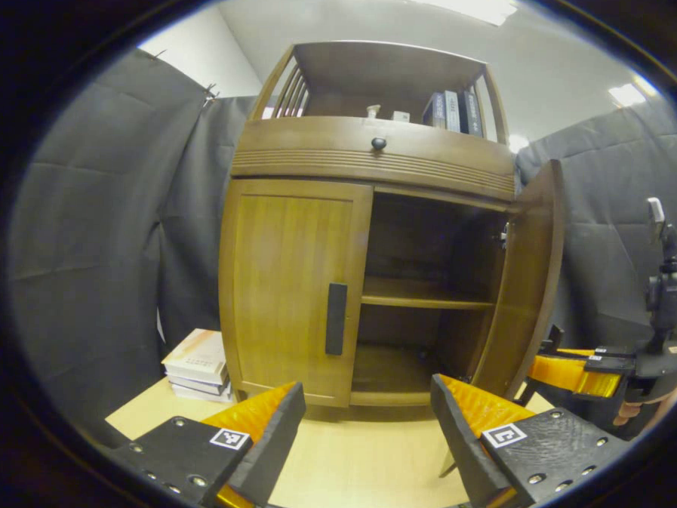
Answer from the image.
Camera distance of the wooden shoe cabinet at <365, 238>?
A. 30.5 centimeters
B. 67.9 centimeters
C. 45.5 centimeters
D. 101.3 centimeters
C. 45.5 centimeters
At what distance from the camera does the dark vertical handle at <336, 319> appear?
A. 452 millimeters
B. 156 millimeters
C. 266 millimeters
A. 452 millimeters
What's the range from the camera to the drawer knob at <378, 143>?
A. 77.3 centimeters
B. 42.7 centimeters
B. 42.7 centimeters
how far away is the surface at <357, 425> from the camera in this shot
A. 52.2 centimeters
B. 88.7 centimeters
A. 52.2 centimeters
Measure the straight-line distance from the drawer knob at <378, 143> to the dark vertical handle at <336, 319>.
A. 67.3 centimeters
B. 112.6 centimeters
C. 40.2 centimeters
C. 40.2 centimeters
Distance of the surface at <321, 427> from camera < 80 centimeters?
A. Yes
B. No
A. Yes
